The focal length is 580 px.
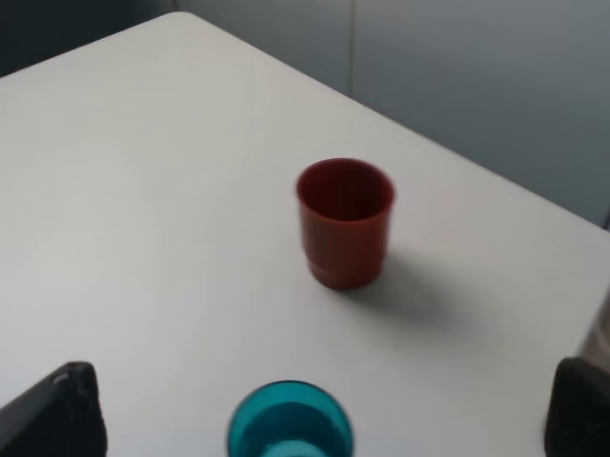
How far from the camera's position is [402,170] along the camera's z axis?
24.62 inches

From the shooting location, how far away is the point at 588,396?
100 millimetres

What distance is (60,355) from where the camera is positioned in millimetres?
457

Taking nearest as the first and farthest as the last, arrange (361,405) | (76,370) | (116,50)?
(76,370)
(361,405)
(116,50)

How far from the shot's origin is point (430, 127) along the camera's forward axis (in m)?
0.848

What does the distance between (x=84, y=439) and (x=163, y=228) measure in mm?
454

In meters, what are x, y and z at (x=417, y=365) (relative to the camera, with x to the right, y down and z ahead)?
(0.087, 0.106, 0.457)

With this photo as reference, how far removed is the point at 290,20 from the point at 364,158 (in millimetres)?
413

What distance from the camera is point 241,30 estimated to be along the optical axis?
3.435 feet

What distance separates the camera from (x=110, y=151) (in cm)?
62.7

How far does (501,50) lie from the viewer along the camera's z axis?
706 millimetres

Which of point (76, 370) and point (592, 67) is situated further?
point (592, 67)

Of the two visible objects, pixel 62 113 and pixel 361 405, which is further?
pixel 62 113

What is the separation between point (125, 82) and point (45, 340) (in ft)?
1.215

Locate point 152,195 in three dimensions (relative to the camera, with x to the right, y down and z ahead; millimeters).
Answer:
(-155, -35, 582)

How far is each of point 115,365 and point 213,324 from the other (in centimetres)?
8.0

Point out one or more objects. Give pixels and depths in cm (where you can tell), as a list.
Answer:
- red cup (345, 221)
- teal cup (289, 427): 36.3 cm

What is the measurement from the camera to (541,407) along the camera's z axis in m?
0.436
